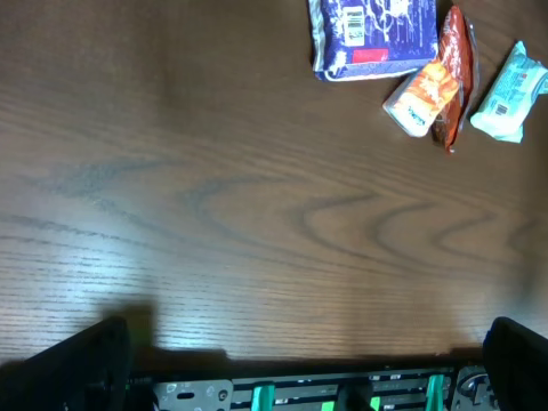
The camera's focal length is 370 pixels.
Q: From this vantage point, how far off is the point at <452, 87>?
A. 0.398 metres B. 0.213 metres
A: A.
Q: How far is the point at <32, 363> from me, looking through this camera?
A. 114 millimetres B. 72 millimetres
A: B.
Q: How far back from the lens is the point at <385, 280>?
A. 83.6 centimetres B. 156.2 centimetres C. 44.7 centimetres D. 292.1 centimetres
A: C.
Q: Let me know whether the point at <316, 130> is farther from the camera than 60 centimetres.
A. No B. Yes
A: A.
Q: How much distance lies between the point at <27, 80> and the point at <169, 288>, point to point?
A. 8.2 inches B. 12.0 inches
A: A.
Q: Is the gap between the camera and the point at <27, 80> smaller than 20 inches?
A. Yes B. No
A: A.
